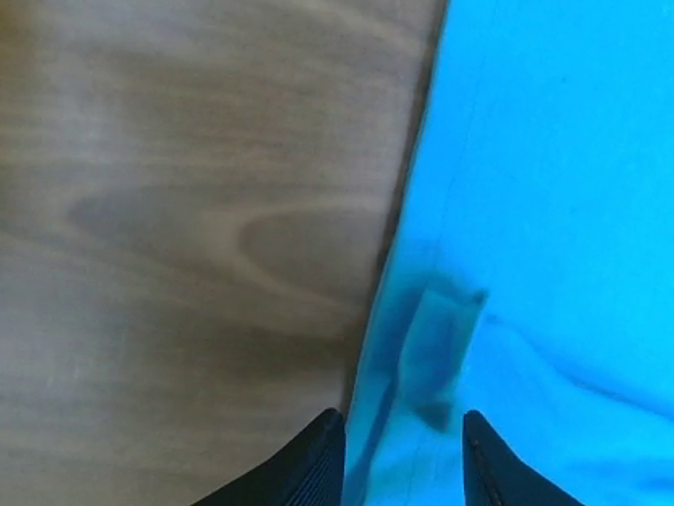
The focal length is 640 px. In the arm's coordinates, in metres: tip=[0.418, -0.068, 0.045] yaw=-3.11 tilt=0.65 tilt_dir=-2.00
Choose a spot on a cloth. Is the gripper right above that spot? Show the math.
Cloth: pixel (665, 259)
Going straight down, the gripper lands at: (375, 390)
Offset right in the image ≈ 0.088 m
Offset up in the image ≈ 0.031 m
Image right, in the arm's axes = (cos(yaw), sin(yaw)) = (cos(-3.11), sin(-3.11)) = (-1.000, -0.032)
Image up, in the arm's axes = (-sin(yaw), cos(yaw)) = (0.032, -1.000)
Move = offset right × image right + offset up × image up = 0.088 × (-1.000, -0.032) + 0.031 × (0.032, -1.000) = (-0.087, -0.034) m
Target = tip + move = (0.418, -0.068) + (-0.087, -0.034) = (0.331, -0.102) m
Length of the move = √((-0.087)² + (-0.034)²) = 0.093 m
Lined up (within 0.02 m)? 0.093 ≥ 0.02, so no
